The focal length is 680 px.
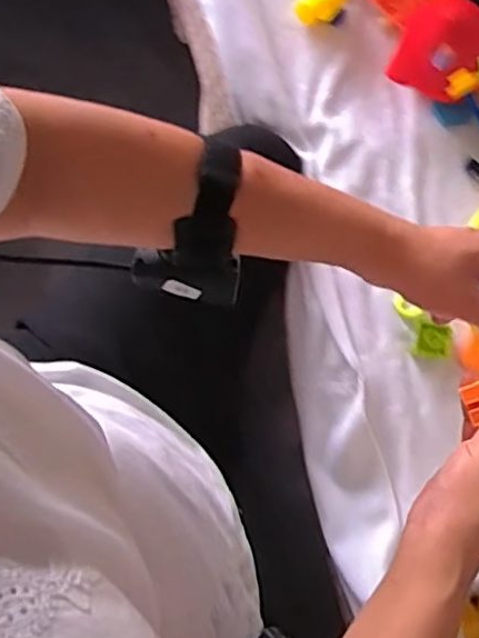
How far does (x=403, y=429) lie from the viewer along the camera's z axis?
0.61 metres

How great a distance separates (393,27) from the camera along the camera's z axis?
669 mm

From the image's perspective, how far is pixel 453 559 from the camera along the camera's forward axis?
0.36m

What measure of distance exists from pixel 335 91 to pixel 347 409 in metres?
0.32

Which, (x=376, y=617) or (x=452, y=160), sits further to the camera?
(x=452, y=160)

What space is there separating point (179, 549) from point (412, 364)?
29.0cm

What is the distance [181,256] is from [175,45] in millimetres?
744

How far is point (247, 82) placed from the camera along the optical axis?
68.3 cm

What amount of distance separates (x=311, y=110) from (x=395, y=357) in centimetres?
25.7

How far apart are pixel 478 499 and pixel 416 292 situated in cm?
13.5

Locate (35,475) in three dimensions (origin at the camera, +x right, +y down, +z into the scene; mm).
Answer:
(-84, 64, 289)

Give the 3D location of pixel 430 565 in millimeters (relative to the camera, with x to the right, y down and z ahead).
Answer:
(106, 136, 368)

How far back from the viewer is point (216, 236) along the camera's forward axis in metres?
0.41

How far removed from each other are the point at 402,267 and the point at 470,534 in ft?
0.53

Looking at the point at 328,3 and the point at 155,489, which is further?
the point at 328,3

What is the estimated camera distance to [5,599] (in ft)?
0.84

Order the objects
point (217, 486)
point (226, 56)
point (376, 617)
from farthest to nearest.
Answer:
point (226, 56) → point (217, 486) → point (376, 617)

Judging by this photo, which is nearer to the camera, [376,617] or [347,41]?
[376,617]

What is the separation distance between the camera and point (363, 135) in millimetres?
656

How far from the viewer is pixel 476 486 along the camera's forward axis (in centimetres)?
37.0

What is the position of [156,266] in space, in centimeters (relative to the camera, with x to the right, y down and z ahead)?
(-5.3, -3.4, 44.2)

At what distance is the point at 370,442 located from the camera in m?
0.61

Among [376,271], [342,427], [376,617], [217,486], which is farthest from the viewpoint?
[342,427]
